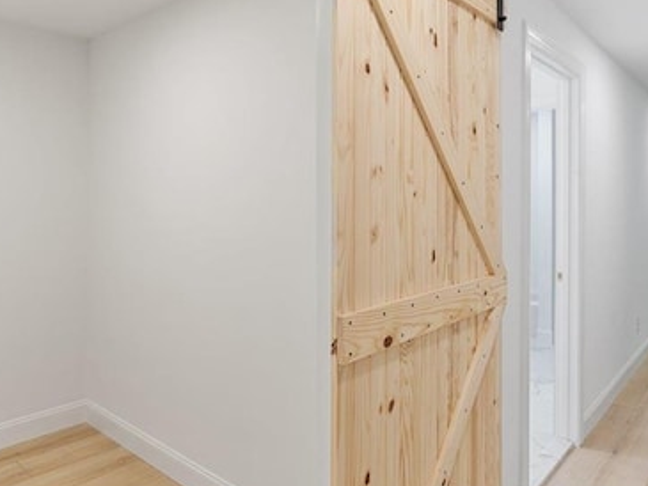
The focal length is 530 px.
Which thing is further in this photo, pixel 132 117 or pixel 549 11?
pixel 132 117

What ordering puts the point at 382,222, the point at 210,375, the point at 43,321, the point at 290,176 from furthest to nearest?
the point at 43,321, the point at 210,375, the point at 290,176, the point at 382,222

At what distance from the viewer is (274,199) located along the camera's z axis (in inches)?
88.2

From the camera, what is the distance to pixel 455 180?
169 cm

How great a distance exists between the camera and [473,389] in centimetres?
186

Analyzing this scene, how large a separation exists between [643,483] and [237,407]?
2013 mm

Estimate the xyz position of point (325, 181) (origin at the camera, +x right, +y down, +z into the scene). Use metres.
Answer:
(0.01, -0.15, 1.28)

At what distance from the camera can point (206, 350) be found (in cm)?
261

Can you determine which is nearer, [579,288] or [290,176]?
[290,176]

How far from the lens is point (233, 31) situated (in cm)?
237

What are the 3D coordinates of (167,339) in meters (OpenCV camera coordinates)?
(-0.80, 0.49, 2.85)

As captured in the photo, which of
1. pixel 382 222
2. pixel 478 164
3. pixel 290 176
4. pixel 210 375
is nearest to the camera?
pixel 382 222

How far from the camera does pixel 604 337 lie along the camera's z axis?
352 centimetres

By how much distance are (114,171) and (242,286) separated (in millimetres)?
1312

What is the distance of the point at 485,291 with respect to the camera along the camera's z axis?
6.21ft

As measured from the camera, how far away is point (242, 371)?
2.44 metres

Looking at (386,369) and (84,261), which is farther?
(84,261)

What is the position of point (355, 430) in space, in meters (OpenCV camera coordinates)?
(0.08, 0.46, 1.37)

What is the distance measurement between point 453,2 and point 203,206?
1.48 m

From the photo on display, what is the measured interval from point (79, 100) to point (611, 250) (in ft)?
12.0

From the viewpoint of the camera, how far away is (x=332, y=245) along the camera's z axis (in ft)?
4.16

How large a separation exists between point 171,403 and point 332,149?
2059mm

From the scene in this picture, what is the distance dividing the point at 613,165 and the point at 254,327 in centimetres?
279
